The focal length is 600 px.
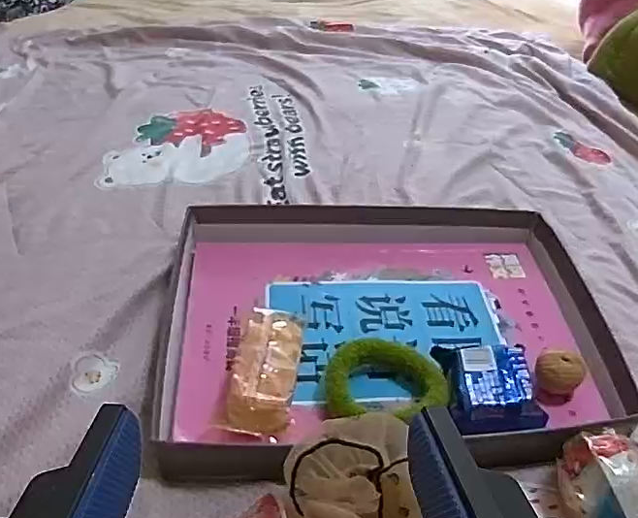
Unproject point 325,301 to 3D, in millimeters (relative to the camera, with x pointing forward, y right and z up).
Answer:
(431, 5, -30)

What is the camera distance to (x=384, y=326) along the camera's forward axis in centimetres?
41.3

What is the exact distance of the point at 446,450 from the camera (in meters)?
0.097

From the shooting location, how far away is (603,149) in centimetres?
65.7

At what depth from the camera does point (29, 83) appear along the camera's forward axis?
693mm

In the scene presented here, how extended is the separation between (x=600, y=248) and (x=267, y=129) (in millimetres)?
359

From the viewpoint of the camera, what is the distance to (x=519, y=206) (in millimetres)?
549

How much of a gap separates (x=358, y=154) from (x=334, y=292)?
0.211 m

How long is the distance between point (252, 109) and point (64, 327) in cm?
36.5

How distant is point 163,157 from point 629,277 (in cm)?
45.2

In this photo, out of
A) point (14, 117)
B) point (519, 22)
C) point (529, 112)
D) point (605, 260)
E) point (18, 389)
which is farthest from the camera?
point (519, 22)

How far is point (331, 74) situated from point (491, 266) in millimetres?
392

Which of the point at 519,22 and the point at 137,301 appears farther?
the point at 519,22

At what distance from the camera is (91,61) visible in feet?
2.495

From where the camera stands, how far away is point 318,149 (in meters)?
0.602

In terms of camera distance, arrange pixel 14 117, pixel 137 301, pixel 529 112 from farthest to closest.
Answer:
pixel 529 112 > pixel 14 117 > pixel 137 301

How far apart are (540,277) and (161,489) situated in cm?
33.0

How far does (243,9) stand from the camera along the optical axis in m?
1.066

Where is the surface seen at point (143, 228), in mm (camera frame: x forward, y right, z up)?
(480, -145, 25)

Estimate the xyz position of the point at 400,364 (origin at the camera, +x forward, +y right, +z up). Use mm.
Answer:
(370, 52, -66)

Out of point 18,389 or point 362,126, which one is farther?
point 362,126

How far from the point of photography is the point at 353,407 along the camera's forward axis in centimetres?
33.8
